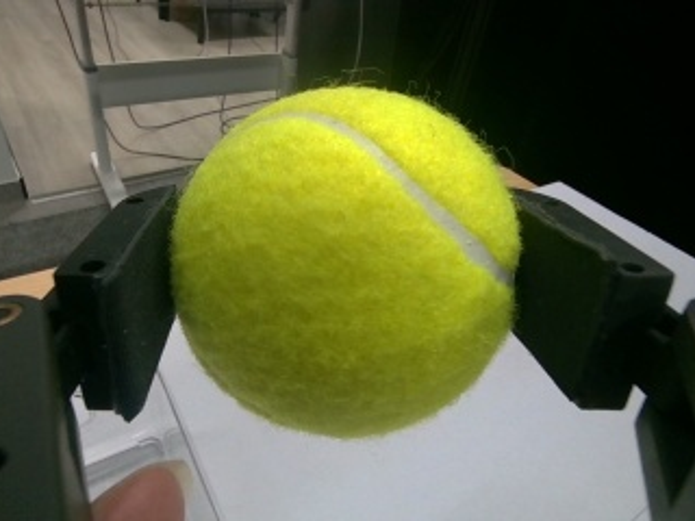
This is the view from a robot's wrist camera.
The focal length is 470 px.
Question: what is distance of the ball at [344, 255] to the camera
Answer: Looks like 0.078 m.

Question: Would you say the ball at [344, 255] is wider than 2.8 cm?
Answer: yes

